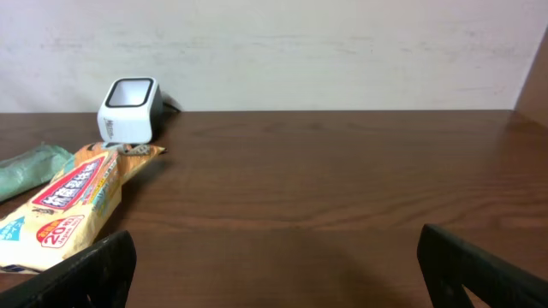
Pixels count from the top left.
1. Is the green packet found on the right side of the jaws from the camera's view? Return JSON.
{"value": false}
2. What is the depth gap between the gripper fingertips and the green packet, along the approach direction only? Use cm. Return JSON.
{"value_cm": 25.2}
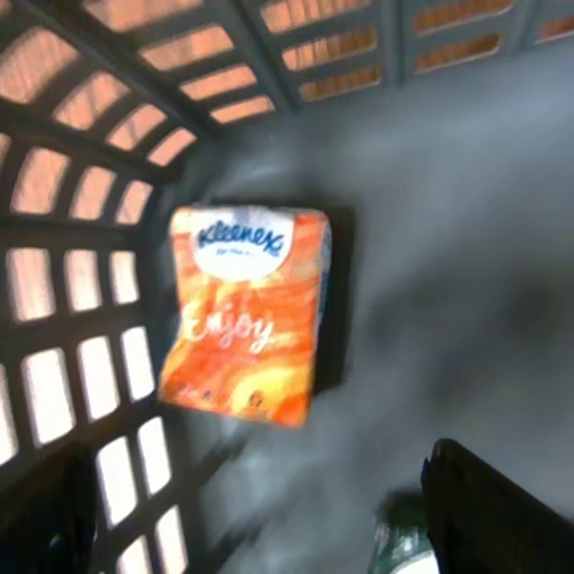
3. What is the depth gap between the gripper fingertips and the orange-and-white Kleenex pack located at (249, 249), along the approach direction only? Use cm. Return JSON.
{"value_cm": 8.8}
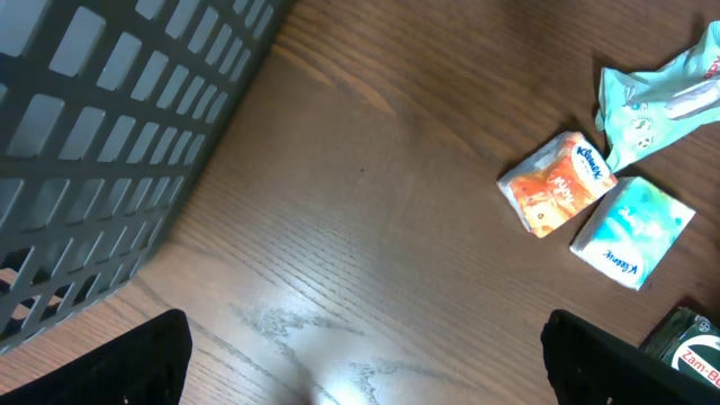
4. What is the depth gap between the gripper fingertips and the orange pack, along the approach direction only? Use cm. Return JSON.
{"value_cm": 18.3}
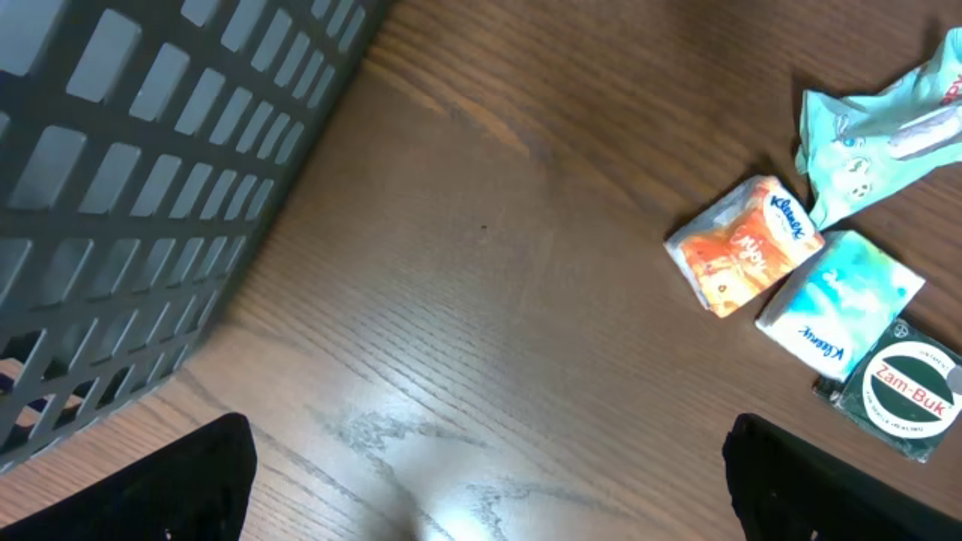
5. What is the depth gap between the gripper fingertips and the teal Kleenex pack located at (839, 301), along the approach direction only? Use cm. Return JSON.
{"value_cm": 16.8}
